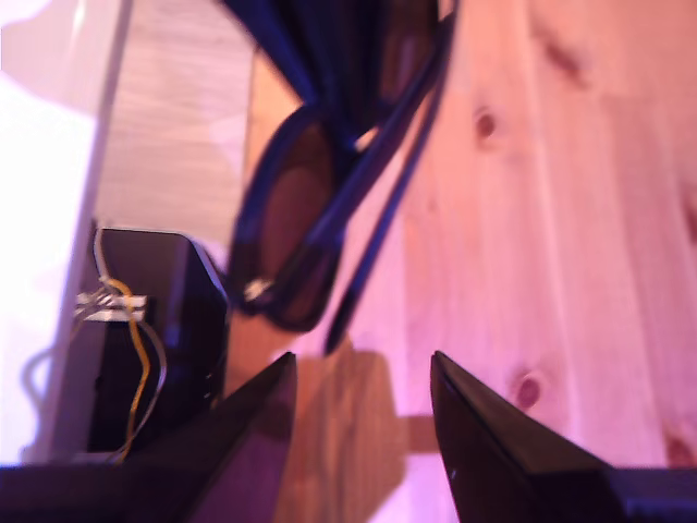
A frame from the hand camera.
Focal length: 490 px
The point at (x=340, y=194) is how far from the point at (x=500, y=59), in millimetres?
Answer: Around 242 mm, point to point.
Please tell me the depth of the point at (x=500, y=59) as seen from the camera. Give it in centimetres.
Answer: Somewhere near 32.2 cm.
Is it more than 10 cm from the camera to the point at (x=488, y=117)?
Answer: Yes.
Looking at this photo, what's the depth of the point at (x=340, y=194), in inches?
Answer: Depth: 5.2 in.
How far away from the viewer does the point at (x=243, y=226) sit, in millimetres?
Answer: The camera is 105 mm from the point at (x=243, y=226).
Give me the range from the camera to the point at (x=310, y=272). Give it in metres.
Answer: It's roughly 0.123 m from the lens.
